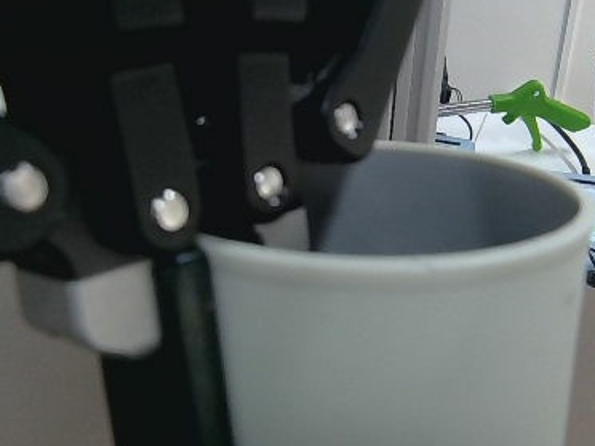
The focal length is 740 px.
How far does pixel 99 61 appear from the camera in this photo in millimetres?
101

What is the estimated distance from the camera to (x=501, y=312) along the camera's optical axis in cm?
11.6

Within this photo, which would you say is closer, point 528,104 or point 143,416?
point 143,416

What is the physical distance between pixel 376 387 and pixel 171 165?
0.046m

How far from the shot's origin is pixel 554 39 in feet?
7.570

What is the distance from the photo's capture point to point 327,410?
0.117 m

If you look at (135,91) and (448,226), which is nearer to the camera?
(135,91)

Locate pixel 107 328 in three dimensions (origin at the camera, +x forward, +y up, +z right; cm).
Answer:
(11.1, -1.6, -2.8)

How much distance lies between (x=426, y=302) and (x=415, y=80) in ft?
1.511

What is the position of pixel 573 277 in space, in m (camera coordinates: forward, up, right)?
(0.126, -0.009, 0.047)

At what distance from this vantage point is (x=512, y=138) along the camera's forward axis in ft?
3.732

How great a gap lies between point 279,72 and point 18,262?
51mm

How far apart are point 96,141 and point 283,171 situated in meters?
0.034

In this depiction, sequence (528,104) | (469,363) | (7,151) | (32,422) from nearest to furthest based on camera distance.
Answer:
(7,151) → (469,363) → (32,422) → (528,104)

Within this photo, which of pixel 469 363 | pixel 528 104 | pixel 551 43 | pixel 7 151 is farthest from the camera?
pixel 551 43

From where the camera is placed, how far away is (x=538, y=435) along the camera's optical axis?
131 mm

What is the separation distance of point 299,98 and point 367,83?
1.3 centimetres

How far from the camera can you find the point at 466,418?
12.0 cm

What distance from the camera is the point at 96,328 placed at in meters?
0.110

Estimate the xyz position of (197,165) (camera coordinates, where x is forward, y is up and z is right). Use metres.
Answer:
(0.125, 0.010, -0.017)

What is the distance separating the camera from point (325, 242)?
16.9 centimetres

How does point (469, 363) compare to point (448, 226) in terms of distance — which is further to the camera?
point (448, 226)

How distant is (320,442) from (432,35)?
0.457 m
